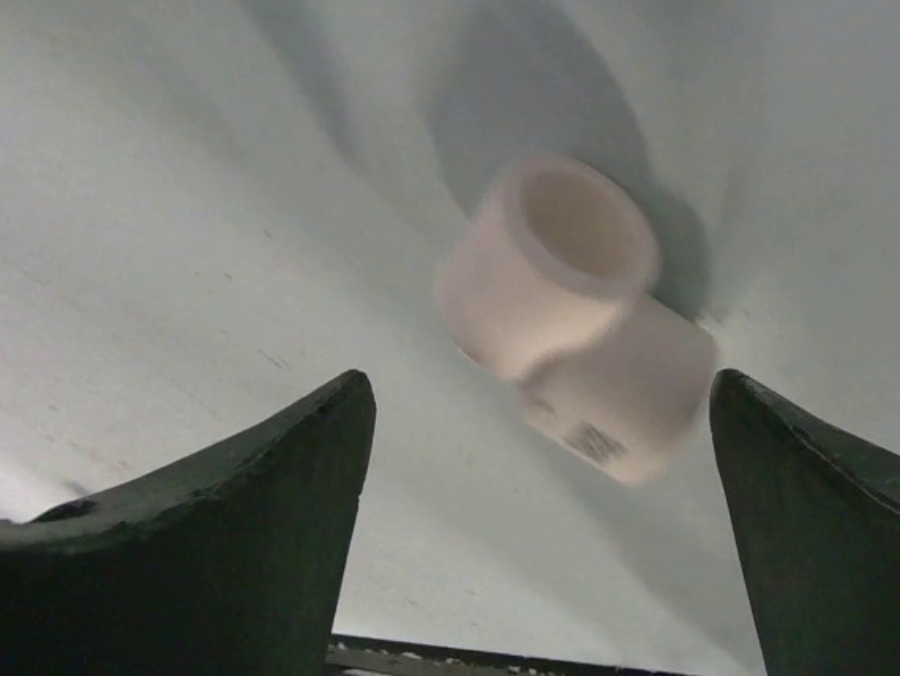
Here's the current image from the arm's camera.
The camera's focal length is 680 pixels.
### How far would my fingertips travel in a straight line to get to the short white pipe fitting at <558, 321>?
~3.1 cm

